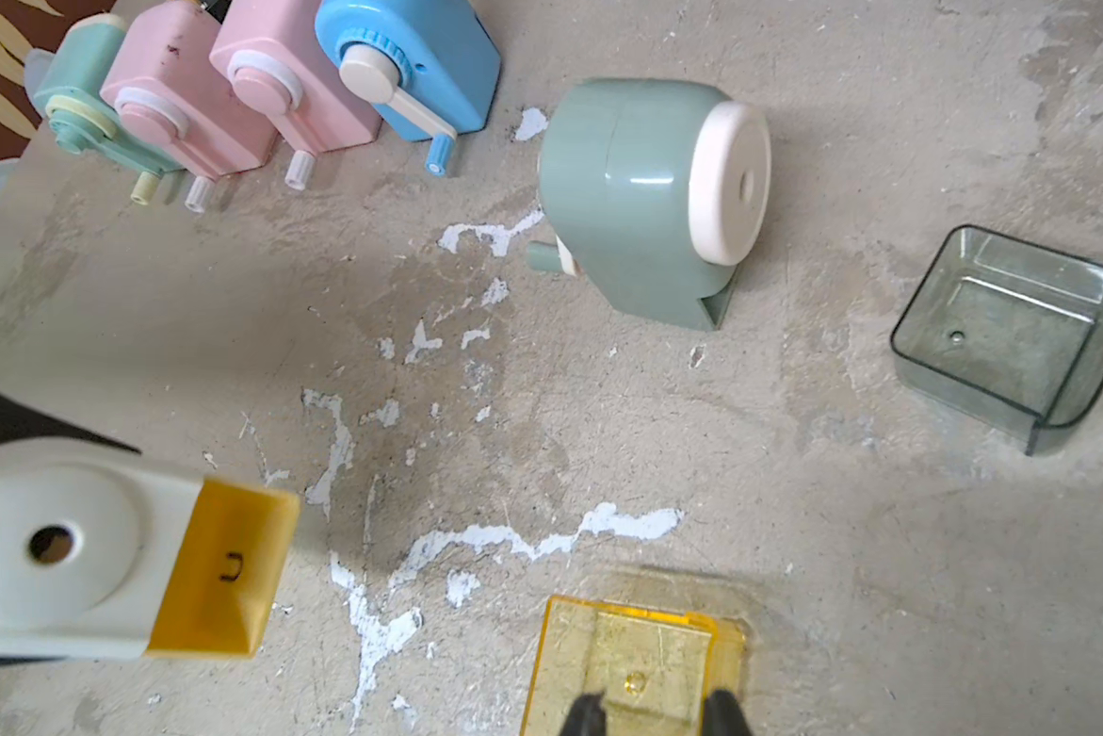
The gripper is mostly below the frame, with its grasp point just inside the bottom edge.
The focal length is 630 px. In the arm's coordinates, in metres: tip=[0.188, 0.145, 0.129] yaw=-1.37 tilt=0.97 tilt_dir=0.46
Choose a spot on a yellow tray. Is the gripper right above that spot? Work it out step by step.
Yellow tray: at (625, 650)
Spot straight below the gripper: (786, 717)
Gap right in the image ≈ -0.054 m
Gap up in the image ≈ 0.019 m
Image right, in the arm's axes = (cos(yaw), sin(yaw)) = (cos(-1.37), sin(-1.37)) = (0.199, -0.980)
Image up, in the arm's axes = (-sin(yaw), cos(yaw)) = (0.980, 0.199)
Move = gap right · image right + gap up · image up = -0.054 · (0.199, -0.980) + 0.019 · (0.980, 0.199) = (0.008, 0.057) m
Goal = tip + move = (0.188, 0.145) + (0.008, 0.057) = (0.196, 0.202) m
Distance to move = √(0.008² + 0.057²) = 0.058 m
Lined up (within 0.02 m)? 0.058 ≥ 0.02, so no
